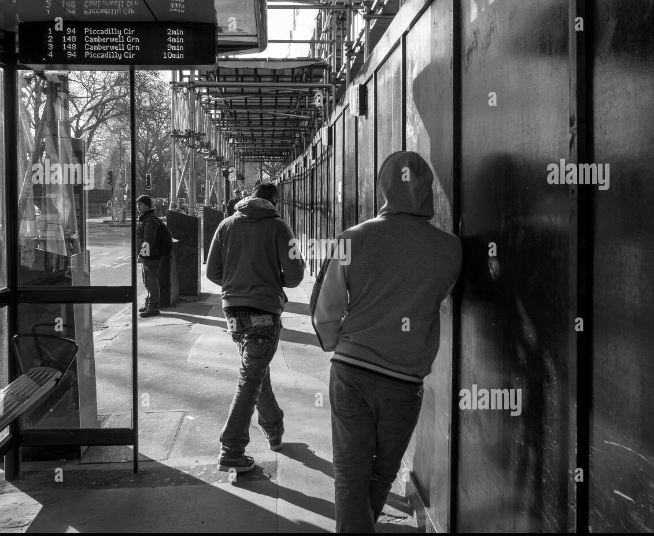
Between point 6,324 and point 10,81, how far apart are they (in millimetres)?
1728

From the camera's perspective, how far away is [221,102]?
18.4 meters

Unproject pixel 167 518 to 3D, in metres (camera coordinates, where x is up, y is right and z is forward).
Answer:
(-1.50, -0.96, 4.05)

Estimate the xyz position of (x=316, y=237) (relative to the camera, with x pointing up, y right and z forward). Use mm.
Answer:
(733, -265, 16307)

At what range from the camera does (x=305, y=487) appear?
453 centimetres

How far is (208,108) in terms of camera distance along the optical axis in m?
19.2

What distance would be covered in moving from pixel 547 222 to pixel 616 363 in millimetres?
571

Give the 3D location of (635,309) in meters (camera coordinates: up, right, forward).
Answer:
(-0.10, 0.74, 1.64)

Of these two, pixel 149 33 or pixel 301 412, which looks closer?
pixel 149 33

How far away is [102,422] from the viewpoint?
587 cm

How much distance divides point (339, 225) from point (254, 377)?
5.68 metres

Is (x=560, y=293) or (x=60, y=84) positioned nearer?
(x=560, y=293)

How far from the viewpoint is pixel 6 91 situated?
188 inches

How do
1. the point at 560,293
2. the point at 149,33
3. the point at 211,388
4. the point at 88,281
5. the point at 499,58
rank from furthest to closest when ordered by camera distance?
the point at 211,388 > the point at 88,281 > the point at 149,33 > the point at 499,58 > the point at 560,293

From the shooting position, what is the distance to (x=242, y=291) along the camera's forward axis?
4789mm

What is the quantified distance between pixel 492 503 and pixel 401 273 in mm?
1012

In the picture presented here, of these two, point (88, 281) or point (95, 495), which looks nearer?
point (95, 495)

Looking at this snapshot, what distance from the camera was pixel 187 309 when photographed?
12721 millimetres

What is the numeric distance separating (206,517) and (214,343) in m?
5.34

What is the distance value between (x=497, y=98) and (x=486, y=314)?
88 cm

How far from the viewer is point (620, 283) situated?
171 cm
